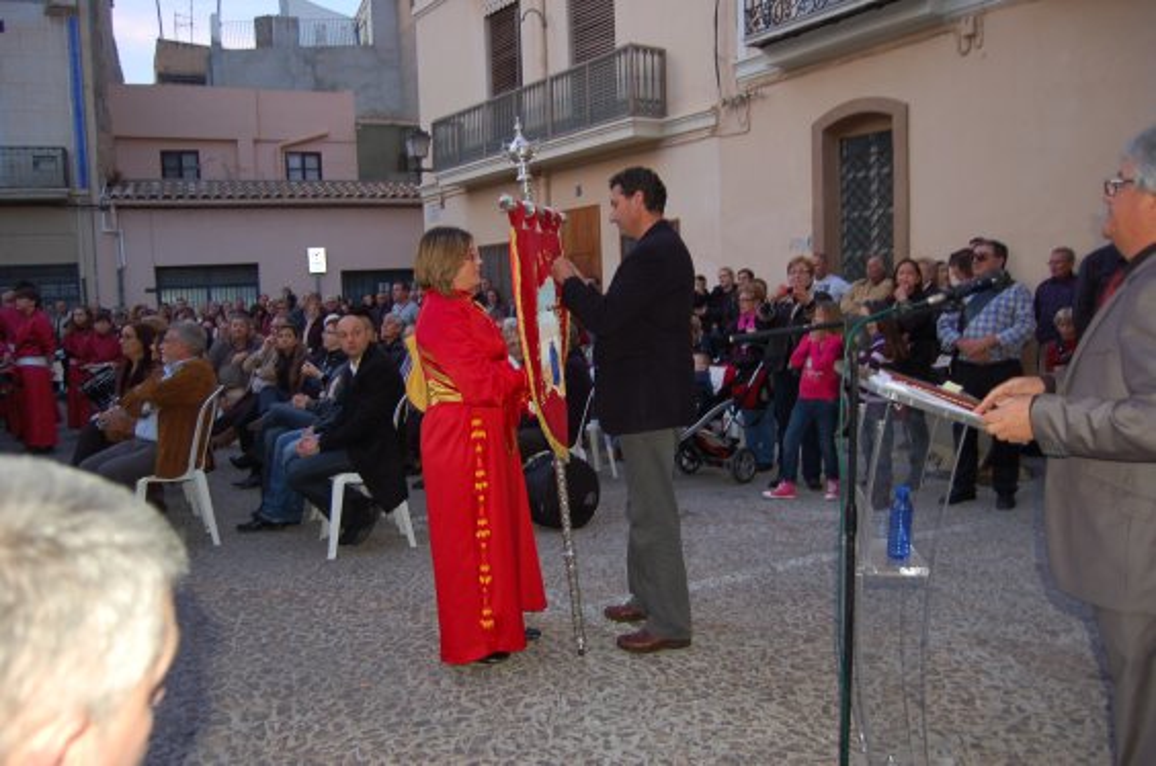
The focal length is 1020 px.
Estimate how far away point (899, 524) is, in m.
2.830
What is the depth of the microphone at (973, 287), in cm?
252.5
